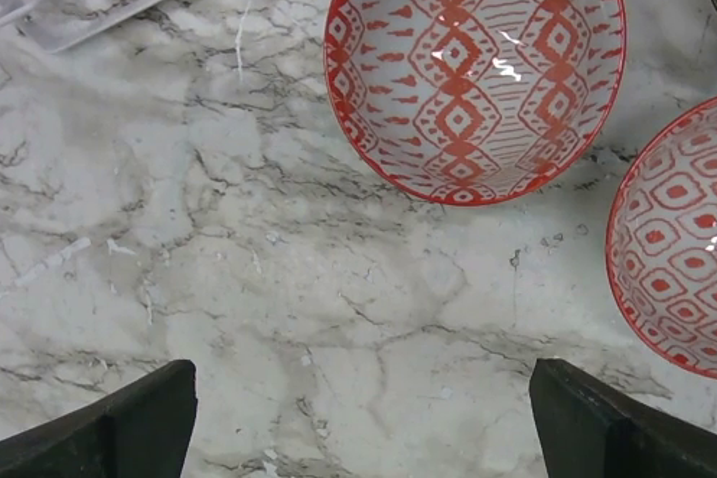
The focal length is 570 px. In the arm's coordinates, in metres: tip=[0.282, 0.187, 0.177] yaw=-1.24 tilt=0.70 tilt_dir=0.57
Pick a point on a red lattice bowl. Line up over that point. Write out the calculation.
Red lattice bowl: pixel (475, 64)
Spot straight below the gripper: (429, 272)
Error right in the image ≈ 0.022 m
Error up in the image ≈ 0.101 m
Image right, in the arm's axes = (cos(yaw), sin(yaw)) = (cos(-1.24), sin(-1.24)) = (0.325, -0.946)
Image up, in the arm's axes = (-sin(yaw), cos(yaw)) = (0.946, 0.325)
Move = error right * image right + error up * image up = 0.022 * (0.325, -0.946) + 0.101 * (0.946, 0.325) = (0.103, 0.012) m
Target = tip + move = (0.282, 0.187) + (0.103, 0.012) = (0.385, 0.199) m
Distance to move = sqrt(0.103^2 + 0.012^2) = 0.104 m
Lined up to begin with (within 0.02 m)? 0.104 >= 0.02, so no
